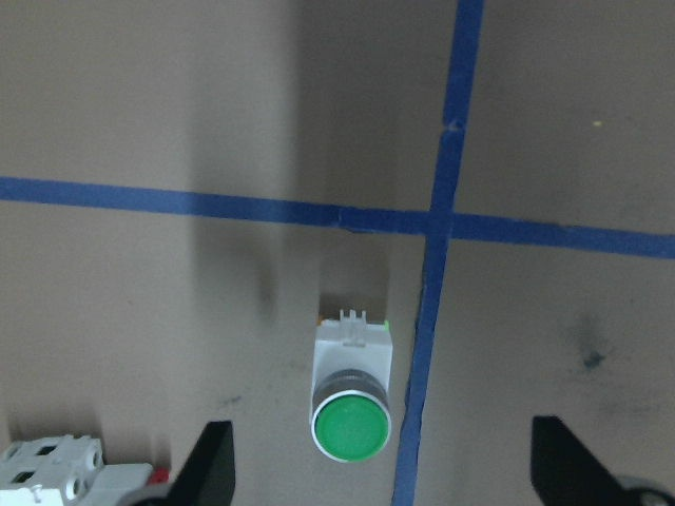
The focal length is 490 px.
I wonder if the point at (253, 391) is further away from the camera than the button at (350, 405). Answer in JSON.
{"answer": true}
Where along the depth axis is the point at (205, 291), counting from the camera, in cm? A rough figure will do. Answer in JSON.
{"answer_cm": 21}
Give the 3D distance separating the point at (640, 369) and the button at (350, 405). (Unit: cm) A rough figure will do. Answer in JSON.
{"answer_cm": 15}
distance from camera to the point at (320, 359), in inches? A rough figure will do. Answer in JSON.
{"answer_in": 7}
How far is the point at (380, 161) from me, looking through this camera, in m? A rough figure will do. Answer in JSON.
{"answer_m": 0.20}
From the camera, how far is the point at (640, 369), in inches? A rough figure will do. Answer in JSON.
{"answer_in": 9}
